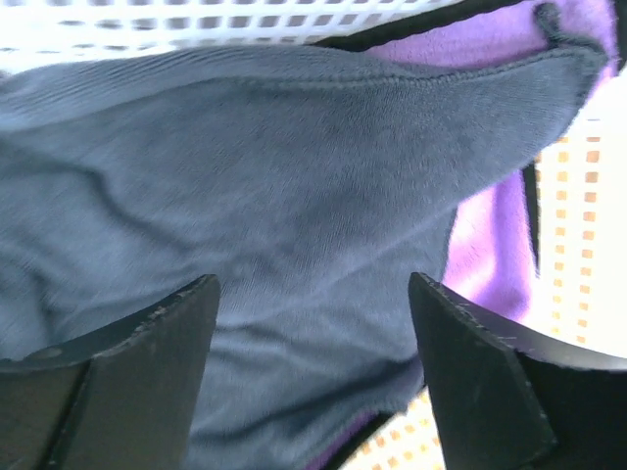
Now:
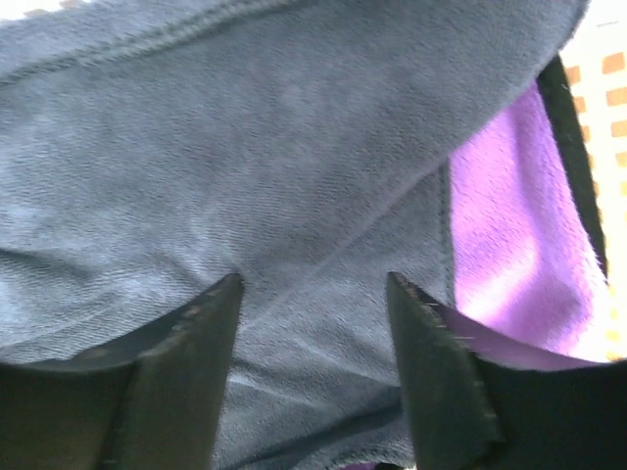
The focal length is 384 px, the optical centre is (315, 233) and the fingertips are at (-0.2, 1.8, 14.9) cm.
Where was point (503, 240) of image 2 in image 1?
[476, 255]
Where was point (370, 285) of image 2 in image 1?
[386, 280]
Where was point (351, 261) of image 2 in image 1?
[379, 261]
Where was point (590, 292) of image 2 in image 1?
[530, 293]
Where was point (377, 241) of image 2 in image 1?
[401, 247]
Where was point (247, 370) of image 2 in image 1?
[280, 342]
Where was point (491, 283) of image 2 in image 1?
[464, 283]
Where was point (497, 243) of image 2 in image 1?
[472, 257]
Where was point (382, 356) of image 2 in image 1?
[384, 334]
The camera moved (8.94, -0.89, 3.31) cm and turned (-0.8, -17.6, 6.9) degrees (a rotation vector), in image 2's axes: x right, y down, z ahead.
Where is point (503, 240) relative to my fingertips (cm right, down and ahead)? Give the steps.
Match in image 1: (476, 255)
Lens distortion: small
Without the rotation = (476, 255) rotated by (0.8, 17.6, -6.9) degrees = (642, 222)
Parallax in x = 642 − 503 = 139 px
Pixels from centre = 642 − 315 = 327 px
Depth = (focal length × move right − pixels from centre × move ahead) ÷ parallax = (384 × 8.94 − 327 × 3.31) ÷ 139 = (3432.96 − 1082.37) ÷ 139 = 2350.59 ÷ 139 = 16.9 cm
Right of the camera = (x − centre x) × depth ÷ focal length = (503 − 315) × 16.9 ÷ 384 = 8.3 cm
Down from the camera = (y − centre y) × depth ÷ focal length = (240 − 233) × 16.9 ÷ 384 = 0.3 cm
Offset = (right, down, depth) − fingertips = (8.3, 0.3, 16.9) − (-0.2, 1.8, 14.9) = (8.5, -1.5, 2.0) cm
If I closed now, would that point be between the fingertips? no
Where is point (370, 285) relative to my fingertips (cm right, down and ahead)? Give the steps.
Match in image 1: (386, 280)
Lens distortion: small
Without the rotation = (386, 280) rotated by (0.8, 17.6, -6.9) degrees = (525, 262)
Parallax in x = 525 − 370 = 155 px
Pixels from centre = 525 − 315 = 210 px
Depth = (focal length × move right − pixels from centre × move ahead) ÷ parallax = (384 × 8.94 − 210 × 3.31) ÷ 155 = (3432.96 − 695.1) ÷ 155 = 2737.86 ÷ 155 = 17.7 cm
Right of the camera = (x − centre x) × depth ÷ focal length = (370 − 315) × 17.7 ÷ 384 = 2.5 cm
Down from the camera = (y − centre y) × depth ÷ focal length = (285 − 233) × 17.7 ÷ 384 = 2.4 cm
Offset = (right, down, depth) − fingertips = (2.5, 2.4, 17.7) − (-0.2, 1.8, 14.9) = (2.7, 0.6, 2.8) cm
If I closed now, would that point be between the fingertips? no
